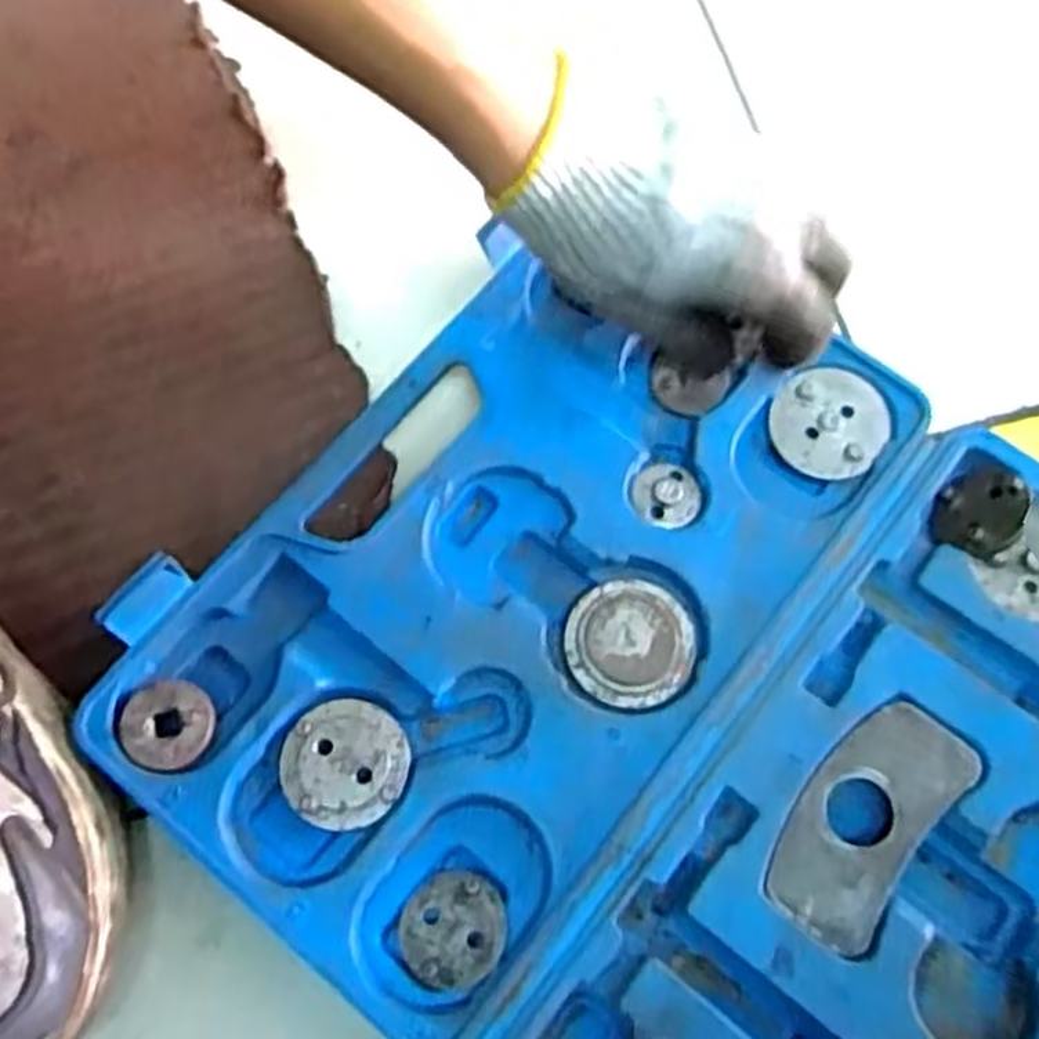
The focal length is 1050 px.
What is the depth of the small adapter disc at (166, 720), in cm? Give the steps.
Opposite edges: (116, 726), (216, 726)
Real size ≈ 4.0 cm
Size in pixels = 216 − 116 = 100 px
Depth = focal length × real size ÷ size in pixels = 1050 × 4.0 ÷ 100 = 42.0 cm
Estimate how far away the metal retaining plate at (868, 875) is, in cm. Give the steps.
Opposite edges: (934, 718), (799, 927)
Real size ≈ 9.5 cm
Size in pixels = √((934 − 799)² + (927 − 718)²) = 249 px
Depth = focal length × real size ÷ size in pixels = 1050 × 9.5 ÷ 249 = 40.1 cm
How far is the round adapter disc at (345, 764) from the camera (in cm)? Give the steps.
Opposite edges: (344, 697), (344, 832)
Real size ≈ 5.3 cm
Size in pixels = 832 − 697 = 135 px
Depth = focal length × real size ÷ size in pixels = 1050 × 5.3 ÷ 135 = 41.2 cm
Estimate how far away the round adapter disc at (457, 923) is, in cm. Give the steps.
Opposite edges: (451, 868), (451, 992)
Real size ≈ 4.7 cm
Size in pixels = 992 − 868 = 124 px
Depth = focal length × real size ÷ size in pixels = 1050 × 4.7 ÷ 124 = 39.8 cm
